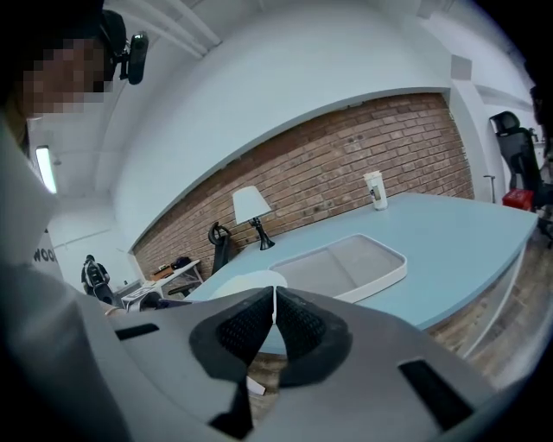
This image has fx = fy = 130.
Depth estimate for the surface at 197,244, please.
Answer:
131.7 centimetres.
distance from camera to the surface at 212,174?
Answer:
106.2 centimetres.
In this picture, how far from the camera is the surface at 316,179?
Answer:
85.2 centimetres.
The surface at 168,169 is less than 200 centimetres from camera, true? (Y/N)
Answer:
Y.
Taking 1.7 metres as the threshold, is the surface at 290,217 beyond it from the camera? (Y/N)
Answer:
N.
